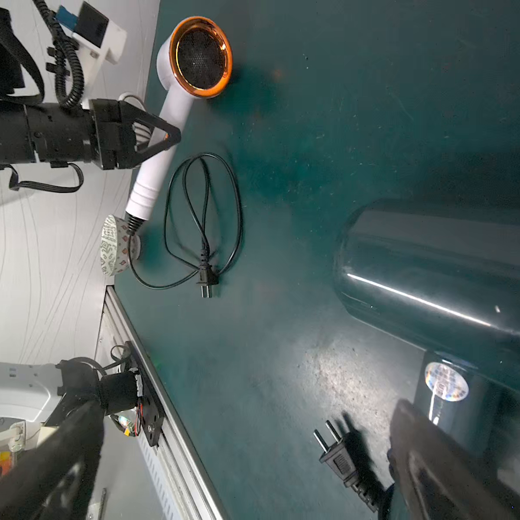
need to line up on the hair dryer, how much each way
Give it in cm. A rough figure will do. Left 7 centimeters, up 12 centimeters
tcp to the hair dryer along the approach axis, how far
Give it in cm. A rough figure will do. 39 centimeters
